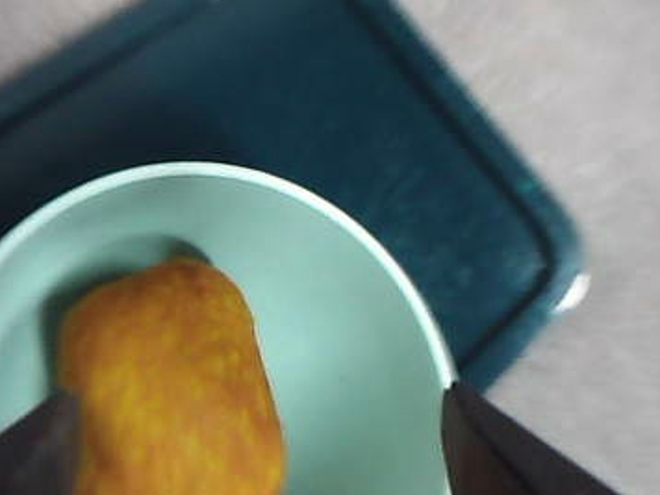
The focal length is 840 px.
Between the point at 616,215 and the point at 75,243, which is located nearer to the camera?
the point at 75,243

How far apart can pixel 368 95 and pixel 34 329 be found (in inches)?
5.31

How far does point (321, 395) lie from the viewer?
0.763ft

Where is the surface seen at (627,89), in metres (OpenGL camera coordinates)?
(0.113, 0.060, -0.330)

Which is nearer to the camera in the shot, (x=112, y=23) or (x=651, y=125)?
(x=112, y=23)

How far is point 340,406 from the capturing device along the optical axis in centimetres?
22.9

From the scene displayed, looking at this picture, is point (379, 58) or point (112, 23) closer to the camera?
point (112, 23)

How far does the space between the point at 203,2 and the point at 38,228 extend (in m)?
0.113

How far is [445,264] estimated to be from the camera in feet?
0.914

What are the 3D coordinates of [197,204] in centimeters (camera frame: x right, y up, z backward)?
(-3.5, 1.1, -21.7)

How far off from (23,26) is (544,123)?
0.602 ft

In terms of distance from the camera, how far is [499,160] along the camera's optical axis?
11.53 inches

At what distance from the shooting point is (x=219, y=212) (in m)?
0.219

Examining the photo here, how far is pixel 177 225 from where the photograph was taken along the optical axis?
22.3cm

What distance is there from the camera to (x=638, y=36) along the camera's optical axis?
0.338 m

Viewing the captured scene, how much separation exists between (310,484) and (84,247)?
0.088 meters

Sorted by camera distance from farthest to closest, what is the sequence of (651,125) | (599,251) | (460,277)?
(651,125)
(599,251)
(460,277)

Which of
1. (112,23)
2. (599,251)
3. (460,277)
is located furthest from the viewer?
(599,251)

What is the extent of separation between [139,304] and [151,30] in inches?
4.10

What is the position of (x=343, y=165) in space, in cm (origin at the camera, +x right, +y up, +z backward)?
(0.5, 2.7, -27.4)

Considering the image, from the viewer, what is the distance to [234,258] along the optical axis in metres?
0.231

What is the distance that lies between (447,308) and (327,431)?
6.6 centimetres

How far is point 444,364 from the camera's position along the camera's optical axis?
20.9 centimetres
